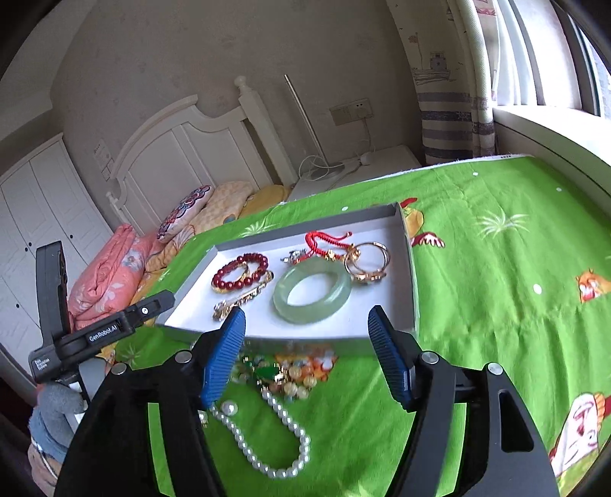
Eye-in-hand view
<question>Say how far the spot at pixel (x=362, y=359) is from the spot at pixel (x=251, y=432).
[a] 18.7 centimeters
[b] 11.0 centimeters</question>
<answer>[b]</answer>
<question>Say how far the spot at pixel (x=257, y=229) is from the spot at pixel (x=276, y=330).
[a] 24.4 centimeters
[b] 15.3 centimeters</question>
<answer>[a]</answer>
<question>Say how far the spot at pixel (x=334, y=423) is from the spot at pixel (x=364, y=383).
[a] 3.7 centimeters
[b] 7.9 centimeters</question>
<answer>[a]</answer>
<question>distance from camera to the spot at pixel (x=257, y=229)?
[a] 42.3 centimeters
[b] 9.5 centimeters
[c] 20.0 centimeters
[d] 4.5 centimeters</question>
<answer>[a]</answer>
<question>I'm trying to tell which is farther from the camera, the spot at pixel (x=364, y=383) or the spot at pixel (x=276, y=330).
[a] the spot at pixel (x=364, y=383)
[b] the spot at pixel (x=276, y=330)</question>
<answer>[b]</answer>
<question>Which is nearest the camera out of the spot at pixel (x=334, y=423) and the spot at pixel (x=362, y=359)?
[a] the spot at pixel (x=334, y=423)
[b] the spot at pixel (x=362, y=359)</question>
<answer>[a]</answer>
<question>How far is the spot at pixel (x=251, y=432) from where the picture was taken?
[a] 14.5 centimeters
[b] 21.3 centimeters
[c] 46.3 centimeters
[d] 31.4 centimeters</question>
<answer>[a]</answer>
